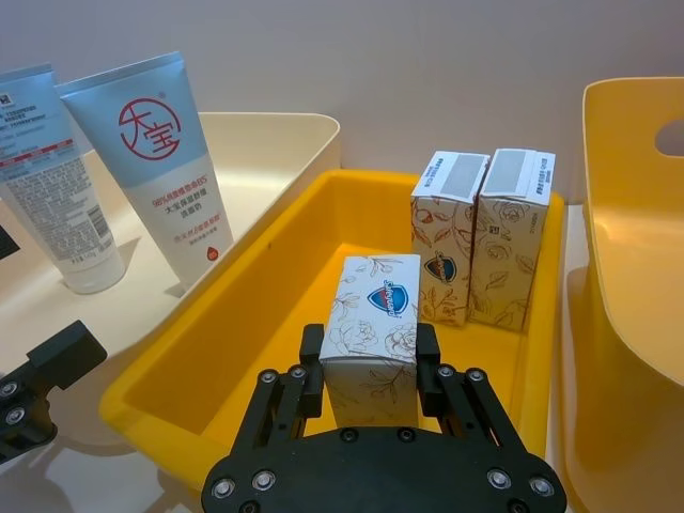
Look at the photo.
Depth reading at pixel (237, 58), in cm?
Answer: Depth: 43.7 centimetres.
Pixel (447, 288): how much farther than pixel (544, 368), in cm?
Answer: Roughly 8.4 centimetres.
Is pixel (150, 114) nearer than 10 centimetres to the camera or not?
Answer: No.
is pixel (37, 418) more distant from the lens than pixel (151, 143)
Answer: No.
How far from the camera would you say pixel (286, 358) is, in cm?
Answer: I'd say 28.5 centimetres.
